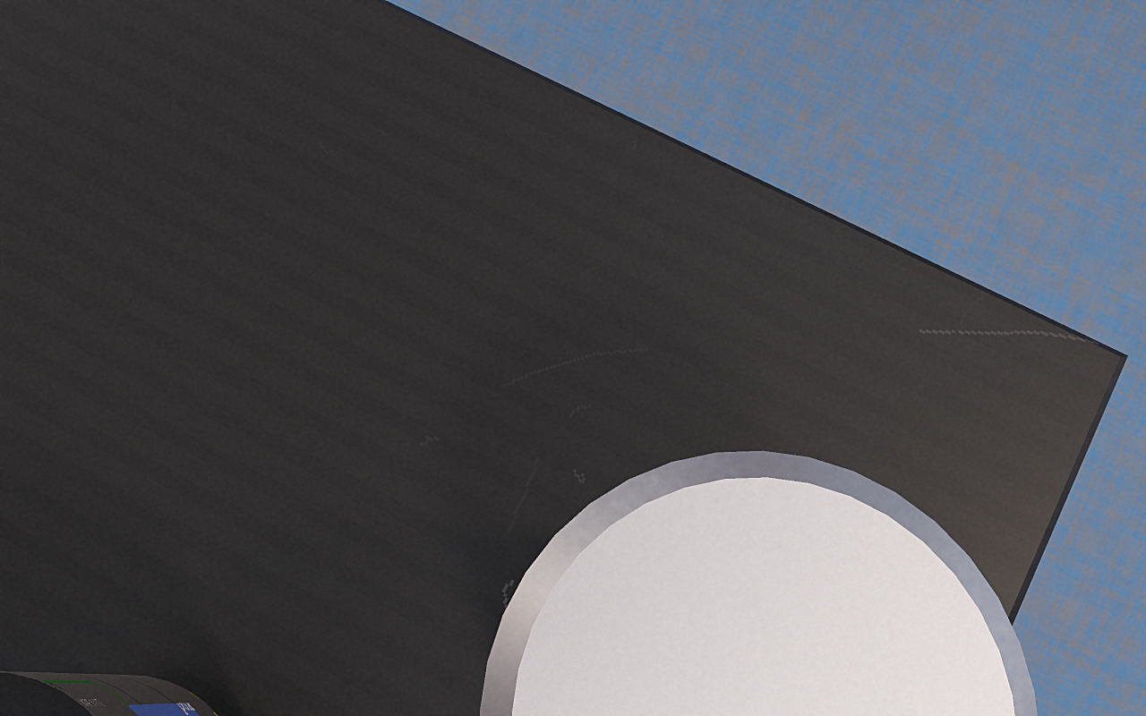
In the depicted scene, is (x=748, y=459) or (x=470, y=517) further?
(x=470, y=517)

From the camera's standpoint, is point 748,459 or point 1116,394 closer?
point 748,459

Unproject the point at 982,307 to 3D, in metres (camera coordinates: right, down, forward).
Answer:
(0.093, -0.011, 0.283)

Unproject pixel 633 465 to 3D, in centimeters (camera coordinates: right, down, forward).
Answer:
(1.3, 2.4, 27.4)

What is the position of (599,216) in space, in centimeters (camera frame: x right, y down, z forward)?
(0.6, -3.3, 28.9)

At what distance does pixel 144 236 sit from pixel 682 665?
0.633 feet

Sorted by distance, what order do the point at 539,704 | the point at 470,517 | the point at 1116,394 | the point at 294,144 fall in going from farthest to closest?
the point at 1116,394 → the point at 294,144 → the point at 470,517 → the point at 539,704

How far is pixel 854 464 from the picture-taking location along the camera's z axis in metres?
0.27

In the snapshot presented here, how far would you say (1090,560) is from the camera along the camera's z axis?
0.96m

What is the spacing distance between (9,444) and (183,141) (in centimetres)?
8.0

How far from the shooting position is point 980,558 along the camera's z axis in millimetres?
269

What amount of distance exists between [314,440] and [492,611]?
2.15 inches

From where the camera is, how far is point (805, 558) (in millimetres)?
148

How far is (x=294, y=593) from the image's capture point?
26.8 cm

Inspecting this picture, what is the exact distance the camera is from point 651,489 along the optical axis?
0.15 metres

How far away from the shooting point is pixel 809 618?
0.479 feet

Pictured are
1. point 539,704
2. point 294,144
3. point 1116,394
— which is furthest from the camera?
point 1116,394

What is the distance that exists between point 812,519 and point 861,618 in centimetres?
1.3

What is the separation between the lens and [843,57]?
106.7 cm

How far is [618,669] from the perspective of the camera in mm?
145

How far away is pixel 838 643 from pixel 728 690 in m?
0.01

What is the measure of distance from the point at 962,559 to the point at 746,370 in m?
0.13

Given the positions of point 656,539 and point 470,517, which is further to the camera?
point 470,517
